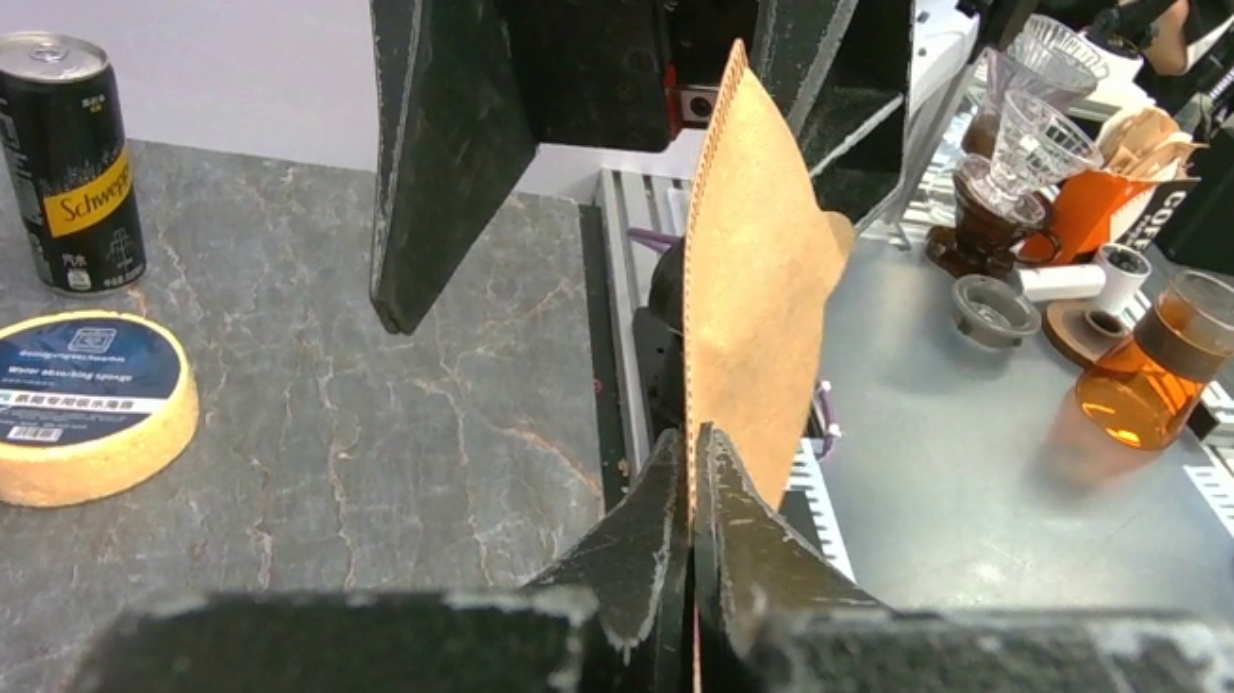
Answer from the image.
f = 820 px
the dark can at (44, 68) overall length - 148 millimeters
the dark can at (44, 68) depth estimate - 419 millimeters
